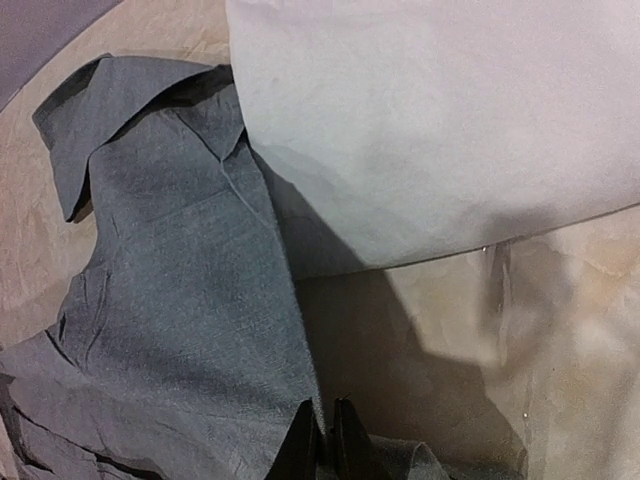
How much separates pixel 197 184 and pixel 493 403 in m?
0.20

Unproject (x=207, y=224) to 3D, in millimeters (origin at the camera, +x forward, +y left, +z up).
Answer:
(181, 63, 8)

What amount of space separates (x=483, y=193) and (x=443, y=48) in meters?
0.06

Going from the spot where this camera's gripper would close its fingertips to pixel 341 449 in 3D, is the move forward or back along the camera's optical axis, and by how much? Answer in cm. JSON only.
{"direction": "back", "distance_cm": 2.7}

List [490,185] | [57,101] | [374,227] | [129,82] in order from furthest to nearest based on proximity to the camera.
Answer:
[57,101] → [129,82] → [374,227] → [490,185]

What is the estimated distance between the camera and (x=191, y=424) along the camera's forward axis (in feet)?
0.61

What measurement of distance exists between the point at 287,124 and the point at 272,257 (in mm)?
64

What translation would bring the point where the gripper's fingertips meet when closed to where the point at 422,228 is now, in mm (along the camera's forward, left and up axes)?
(37, -38, 57)

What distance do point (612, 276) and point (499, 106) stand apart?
103 mm

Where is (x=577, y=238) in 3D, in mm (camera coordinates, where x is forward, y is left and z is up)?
(132, -123, 0)

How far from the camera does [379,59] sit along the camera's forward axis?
127 millimetres

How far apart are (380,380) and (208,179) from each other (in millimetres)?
144

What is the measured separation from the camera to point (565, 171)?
0.10 metres

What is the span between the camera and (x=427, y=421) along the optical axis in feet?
0.50

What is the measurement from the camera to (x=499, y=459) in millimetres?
138

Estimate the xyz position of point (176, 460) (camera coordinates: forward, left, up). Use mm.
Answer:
(197, 106, -161)

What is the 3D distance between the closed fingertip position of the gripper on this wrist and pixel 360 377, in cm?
7.6

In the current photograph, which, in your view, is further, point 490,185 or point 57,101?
point 57,101

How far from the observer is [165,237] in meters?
0.19

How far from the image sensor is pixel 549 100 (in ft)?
0.34

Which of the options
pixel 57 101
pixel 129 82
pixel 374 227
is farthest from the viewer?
pixel 57 101

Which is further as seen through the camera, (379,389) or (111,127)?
(111,127)

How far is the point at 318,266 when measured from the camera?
0.15 meters

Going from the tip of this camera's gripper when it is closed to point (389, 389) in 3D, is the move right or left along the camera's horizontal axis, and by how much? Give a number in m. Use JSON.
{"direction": "right", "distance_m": 0.033}

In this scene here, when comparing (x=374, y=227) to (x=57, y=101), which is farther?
(x=57, y=101)

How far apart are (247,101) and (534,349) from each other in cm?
18.3

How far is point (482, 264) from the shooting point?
147 mm
